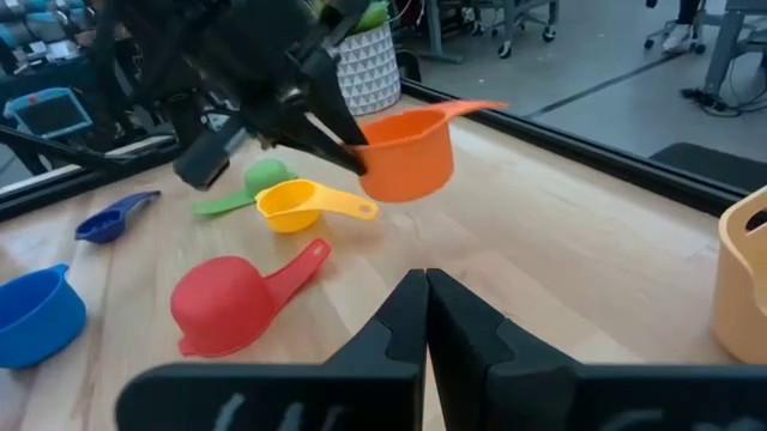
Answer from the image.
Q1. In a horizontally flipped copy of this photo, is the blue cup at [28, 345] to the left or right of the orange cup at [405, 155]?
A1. right

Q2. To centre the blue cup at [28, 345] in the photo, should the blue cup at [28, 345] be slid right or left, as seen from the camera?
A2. right

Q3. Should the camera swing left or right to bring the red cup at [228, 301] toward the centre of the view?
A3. left

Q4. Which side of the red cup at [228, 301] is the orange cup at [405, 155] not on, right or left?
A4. left

